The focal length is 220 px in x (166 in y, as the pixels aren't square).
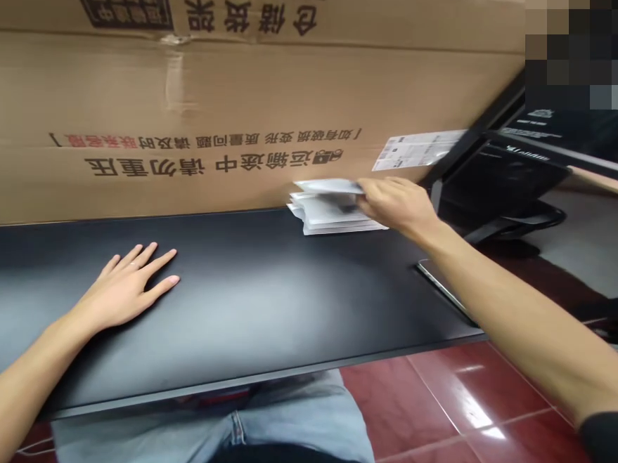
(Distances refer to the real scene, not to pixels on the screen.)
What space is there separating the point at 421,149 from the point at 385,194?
0.257 meters

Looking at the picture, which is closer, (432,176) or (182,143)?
(182,143)

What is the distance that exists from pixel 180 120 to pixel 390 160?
1.456 ft

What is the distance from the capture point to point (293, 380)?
414 millimetres

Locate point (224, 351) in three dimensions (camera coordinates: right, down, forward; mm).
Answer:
(-114, 214, 298)

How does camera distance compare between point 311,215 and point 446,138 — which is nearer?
point 311,215

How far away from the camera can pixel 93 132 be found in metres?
0.242

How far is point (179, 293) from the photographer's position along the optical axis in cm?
32.9

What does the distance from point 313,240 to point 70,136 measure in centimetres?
51.1

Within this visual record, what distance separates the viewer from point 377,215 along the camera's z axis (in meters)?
0.418

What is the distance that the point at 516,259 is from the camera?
247.9 centimetres

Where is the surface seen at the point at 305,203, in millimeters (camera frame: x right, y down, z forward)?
(-10, -77, 480)

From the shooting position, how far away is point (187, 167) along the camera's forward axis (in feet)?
1.116

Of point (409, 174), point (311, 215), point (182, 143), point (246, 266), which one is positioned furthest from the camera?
point (409, 174)

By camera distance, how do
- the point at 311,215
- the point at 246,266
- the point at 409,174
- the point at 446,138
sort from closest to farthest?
1. the point at 246,266
2. the point at 311,215
3. the point at 446,138
4. the point at 409,174

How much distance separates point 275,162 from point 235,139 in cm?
10.1

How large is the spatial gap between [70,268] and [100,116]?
468mm

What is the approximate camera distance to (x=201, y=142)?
1.016 ft

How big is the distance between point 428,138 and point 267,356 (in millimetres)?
595

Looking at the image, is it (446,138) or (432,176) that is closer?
(446,138)

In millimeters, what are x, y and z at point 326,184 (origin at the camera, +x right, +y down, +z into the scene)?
(28, -116, 440)

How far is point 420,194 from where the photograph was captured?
16.00 inches

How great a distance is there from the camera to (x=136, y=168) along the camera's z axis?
30.9 centimetres
